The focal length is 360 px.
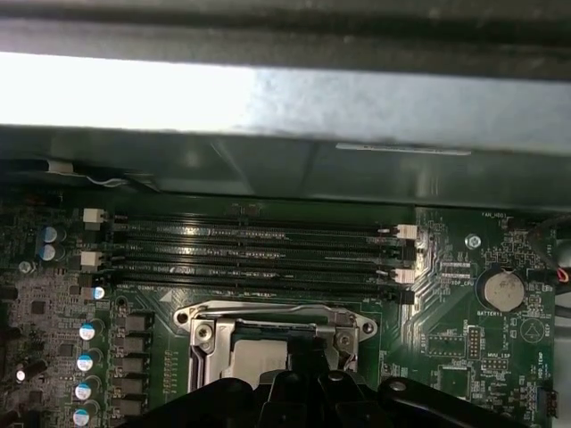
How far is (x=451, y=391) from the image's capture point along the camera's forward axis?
0.178 m

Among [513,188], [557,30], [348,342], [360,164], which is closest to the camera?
[557,30]

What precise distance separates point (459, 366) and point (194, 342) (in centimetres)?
13.5

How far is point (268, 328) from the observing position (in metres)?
0.176

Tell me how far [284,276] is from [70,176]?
4.33 inches

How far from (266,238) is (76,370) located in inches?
4.64

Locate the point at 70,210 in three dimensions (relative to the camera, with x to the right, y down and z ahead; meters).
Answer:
(-0.110, -0.004, 0.181)

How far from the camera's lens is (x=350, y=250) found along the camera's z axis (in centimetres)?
17.8

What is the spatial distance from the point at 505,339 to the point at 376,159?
14.6 cm

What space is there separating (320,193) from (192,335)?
3.69 inches

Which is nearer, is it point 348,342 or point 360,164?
point 360,164

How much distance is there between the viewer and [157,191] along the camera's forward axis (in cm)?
18.2

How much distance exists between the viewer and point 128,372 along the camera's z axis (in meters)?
0.176

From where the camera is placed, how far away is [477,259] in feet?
0.592

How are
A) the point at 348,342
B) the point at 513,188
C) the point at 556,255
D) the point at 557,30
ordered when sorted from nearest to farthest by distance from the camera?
the point at 557,30, the point at 513,188, the point at 348,342, the point at 556,255

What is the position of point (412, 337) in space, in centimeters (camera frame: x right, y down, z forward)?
(6.6, 6.1, 17.9)

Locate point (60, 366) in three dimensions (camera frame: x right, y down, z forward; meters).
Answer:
(-0.114, 0.076, 0.178)

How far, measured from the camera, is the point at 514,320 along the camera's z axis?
0.588 ft

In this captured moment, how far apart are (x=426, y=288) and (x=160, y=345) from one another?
0.139 meters

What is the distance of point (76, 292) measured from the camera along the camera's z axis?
0.179m

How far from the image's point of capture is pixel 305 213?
180mm

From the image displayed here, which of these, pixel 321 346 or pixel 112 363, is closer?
pixel 321 346

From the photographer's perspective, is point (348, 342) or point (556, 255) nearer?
point (348, 342)
